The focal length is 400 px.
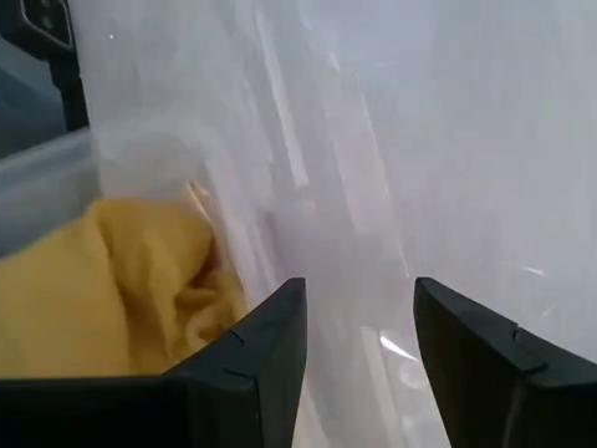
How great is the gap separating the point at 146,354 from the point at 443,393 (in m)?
0.136

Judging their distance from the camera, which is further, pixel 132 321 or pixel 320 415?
pixel 320 415

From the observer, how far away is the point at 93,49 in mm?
355

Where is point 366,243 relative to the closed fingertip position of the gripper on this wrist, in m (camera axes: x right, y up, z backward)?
(0.034, 0.004, -0.200)

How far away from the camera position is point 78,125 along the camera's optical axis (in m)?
0.351

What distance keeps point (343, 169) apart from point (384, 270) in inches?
3.31

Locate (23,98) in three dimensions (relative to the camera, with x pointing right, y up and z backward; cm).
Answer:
(-23.4, 10.7, -35.9)

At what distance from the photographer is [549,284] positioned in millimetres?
285

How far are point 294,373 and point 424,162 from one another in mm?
255

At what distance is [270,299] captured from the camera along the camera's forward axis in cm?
9.0

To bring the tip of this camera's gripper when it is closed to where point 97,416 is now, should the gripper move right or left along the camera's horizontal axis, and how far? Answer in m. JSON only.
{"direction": "left", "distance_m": 0.036}

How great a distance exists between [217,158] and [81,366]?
198 millimetres

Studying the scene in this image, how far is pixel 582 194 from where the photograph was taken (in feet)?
0.933

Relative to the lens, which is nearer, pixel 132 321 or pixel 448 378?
pixel 448 378

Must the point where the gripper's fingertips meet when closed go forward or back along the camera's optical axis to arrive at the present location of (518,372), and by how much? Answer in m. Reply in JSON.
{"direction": "back", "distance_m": 0.051}

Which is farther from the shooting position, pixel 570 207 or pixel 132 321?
pixel 570 207

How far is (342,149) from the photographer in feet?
1.035

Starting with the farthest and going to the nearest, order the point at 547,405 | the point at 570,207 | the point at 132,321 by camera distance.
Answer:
the point at 570,207 > the point at 132,321 > the point at 547,405

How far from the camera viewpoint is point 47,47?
334 millimetres

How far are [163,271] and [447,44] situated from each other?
0.270 m

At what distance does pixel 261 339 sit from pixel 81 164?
334 mm

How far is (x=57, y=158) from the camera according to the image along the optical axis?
1.154ft

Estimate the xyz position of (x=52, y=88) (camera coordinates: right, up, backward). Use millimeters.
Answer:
(-207, 114, -355)

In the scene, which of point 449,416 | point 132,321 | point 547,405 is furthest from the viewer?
point 132,321

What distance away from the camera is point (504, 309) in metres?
0.289

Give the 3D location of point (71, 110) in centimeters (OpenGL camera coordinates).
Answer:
(-19.1, 9.6, -35.3)

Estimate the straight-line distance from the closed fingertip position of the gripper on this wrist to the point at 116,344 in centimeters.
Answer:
11.9
